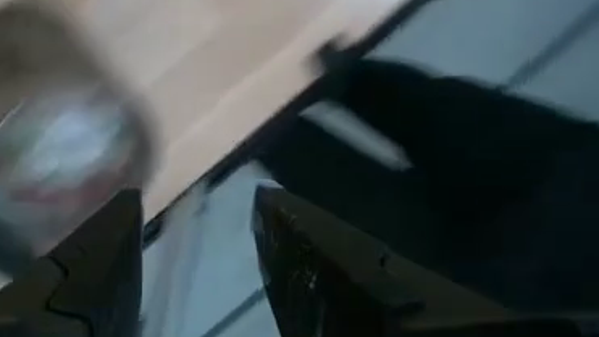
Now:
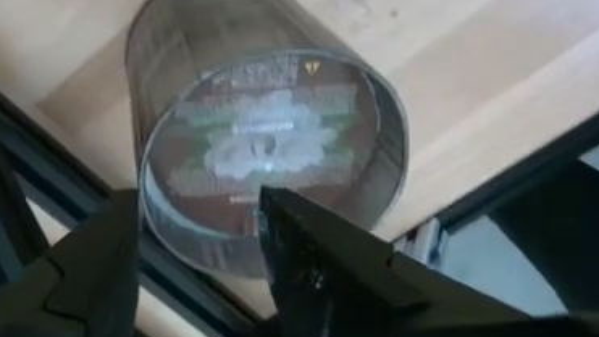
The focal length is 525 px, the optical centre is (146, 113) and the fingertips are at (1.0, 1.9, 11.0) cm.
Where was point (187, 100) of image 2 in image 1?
[14, 115]
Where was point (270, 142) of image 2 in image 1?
[70, 142]
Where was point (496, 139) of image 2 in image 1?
[230, 122]
